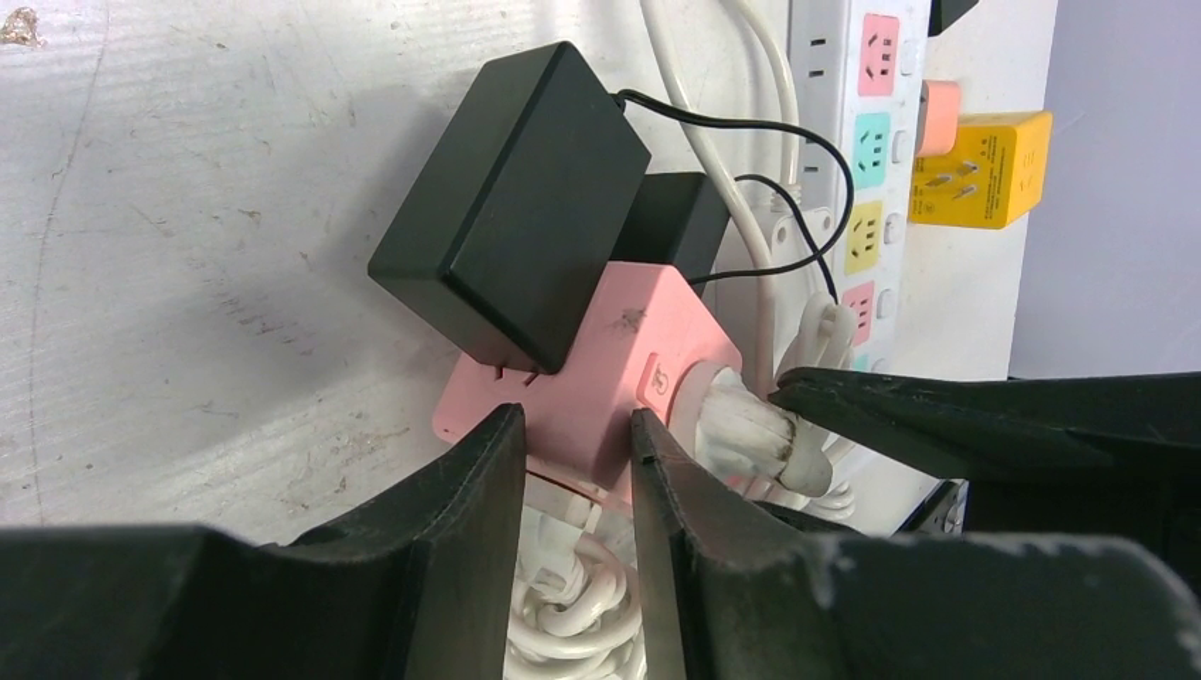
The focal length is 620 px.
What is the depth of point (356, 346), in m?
0.18
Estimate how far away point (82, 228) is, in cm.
13.6
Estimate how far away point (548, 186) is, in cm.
14.6
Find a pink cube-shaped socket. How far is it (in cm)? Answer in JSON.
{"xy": [652, 332], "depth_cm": 15.3}
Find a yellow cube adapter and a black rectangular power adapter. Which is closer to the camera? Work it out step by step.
Yellow cube adapter: pixel (977, 184), depth: about 36.5 cm
Black rectangular power adapter: pixel (489, 258), depth: about 13.4 cm
Depths: 13.4 < 36.5
Closer to the camera: black rectangular power adapter
